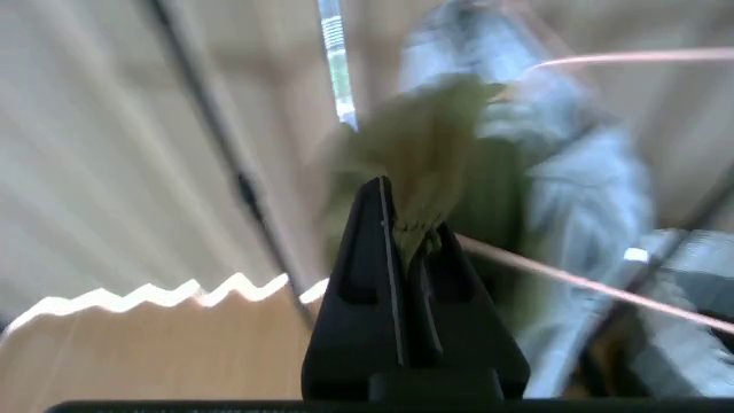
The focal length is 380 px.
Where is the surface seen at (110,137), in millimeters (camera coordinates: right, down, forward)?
(-547, -159, 808)

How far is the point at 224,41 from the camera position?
635 mm

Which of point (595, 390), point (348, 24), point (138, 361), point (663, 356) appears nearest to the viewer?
point (348, 24)

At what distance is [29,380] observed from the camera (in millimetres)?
1307

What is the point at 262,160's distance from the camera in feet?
2.79

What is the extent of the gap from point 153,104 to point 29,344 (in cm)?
126.9

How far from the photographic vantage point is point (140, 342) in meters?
1.35

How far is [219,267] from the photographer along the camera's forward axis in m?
1.26

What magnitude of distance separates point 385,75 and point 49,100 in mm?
666

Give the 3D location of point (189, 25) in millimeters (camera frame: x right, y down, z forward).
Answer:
(-275, -296, 594)

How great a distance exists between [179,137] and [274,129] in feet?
0.68

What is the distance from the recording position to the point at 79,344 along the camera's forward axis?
136.6 centimetres

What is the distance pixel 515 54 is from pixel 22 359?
184.6 centimetres

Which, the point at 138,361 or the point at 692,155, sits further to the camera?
the point at 138,361

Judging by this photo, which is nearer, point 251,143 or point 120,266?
point 251,143

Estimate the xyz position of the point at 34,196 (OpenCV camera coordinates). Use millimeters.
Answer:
(-841, -34, 954)

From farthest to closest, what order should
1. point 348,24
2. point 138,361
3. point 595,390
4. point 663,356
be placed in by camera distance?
point 138,361, point 595,390, point 663,356, point 348,24

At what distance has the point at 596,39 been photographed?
651mm

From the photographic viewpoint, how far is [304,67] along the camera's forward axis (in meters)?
0.69

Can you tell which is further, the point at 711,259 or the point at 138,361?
the point at 138,361

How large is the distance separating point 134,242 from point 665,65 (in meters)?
1.39

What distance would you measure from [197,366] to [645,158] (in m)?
1.45

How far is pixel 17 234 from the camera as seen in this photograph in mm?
1076
